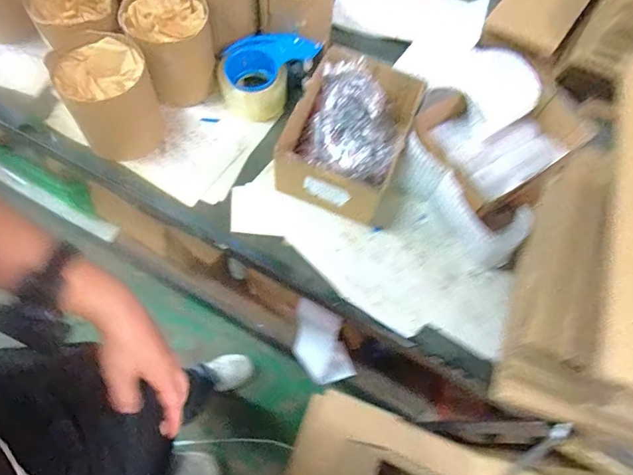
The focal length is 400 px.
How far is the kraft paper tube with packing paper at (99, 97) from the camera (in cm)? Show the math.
Edges: (98, 34), (147, 156)
Real size ≈ 18.6 cm
Apparent size = sqrt((147 - 98)^2 + (156 - 34)^2) = 131 px
Distance = focal length * real size / apparent size = 400 * 18.6 / 131 = 56.8 cm
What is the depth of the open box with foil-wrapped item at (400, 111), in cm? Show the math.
Edges: (379, 62), (322, 209)
Real size ≈ 22.3 cm
Apparent size = sqrt((379 - 322)^2 + (209 - 62)^2) = 158 px
Distance = focal length * real size / apparent size = 400 * 22.3 / 158 = 56.5 cm
